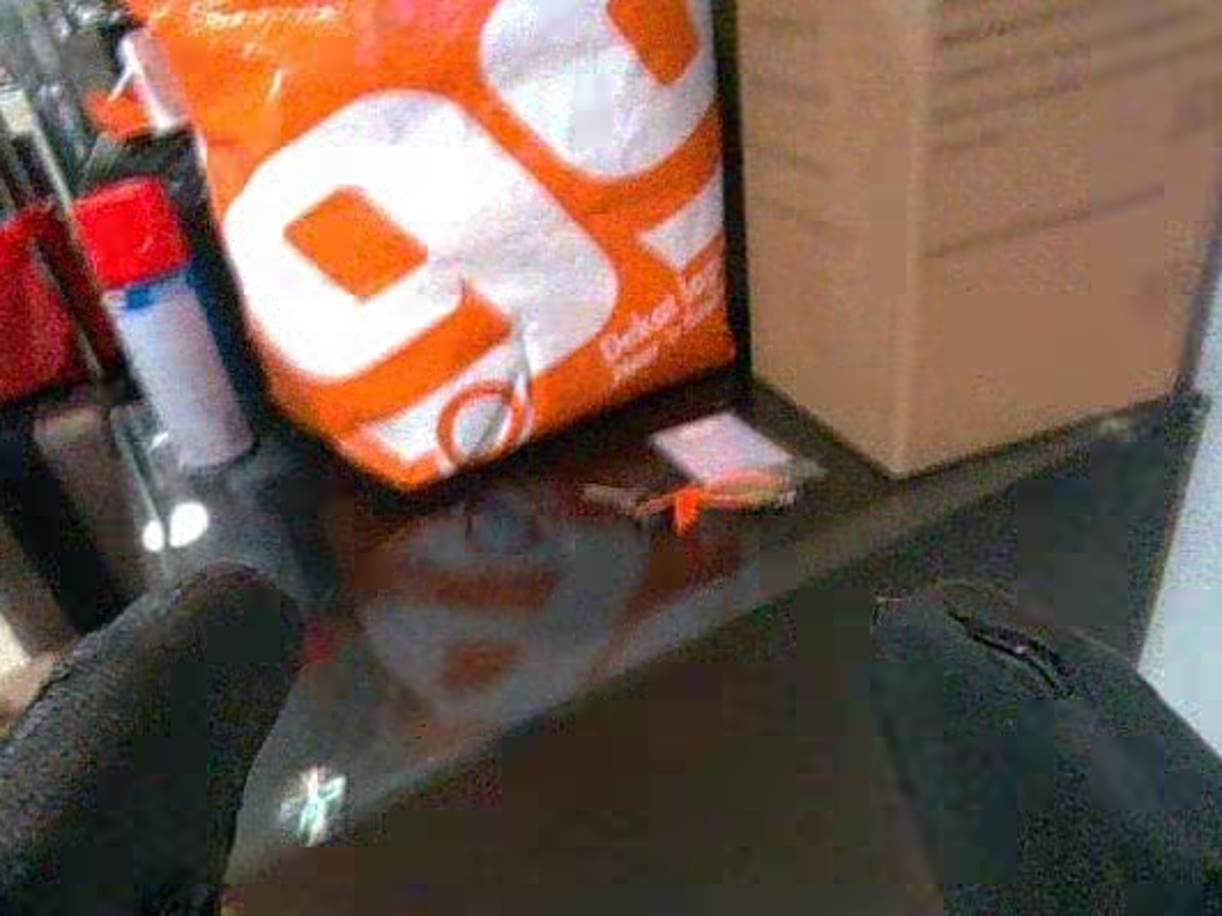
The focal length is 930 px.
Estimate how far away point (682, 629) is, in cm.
46.0
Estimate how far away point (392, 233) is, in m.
0.528
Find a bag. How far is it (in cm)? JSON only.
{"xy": [468, 189], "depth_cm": 52.6}
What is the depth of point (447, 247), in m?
0.536
